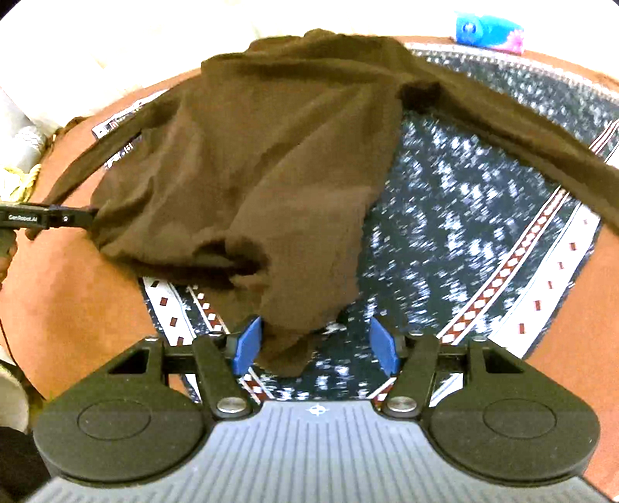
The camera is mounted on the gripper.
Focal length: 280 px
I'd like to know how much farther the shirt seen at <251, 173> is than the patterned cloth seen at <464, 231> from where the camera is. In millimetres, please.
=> About 63 mm
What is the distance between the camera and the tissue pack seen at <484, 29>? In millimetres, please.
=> About 299 mm
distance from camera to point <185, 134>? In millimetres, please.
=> About 287 mm
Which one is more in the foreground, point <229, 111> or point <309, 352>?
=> Point <309, 352>
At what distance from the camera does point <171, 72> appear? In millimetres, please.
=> About 534 mm
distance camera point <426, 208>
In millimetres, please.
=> About 193 mm
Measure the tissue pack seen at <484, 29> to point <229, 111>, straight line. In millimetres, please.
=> About 424 mm
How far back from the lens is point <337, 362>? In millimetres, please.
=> About 154 mm
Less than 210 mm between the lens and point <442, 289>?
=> Yes
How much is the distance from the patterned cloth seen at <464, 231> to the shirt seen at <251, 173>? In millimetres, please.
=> About 175 mm
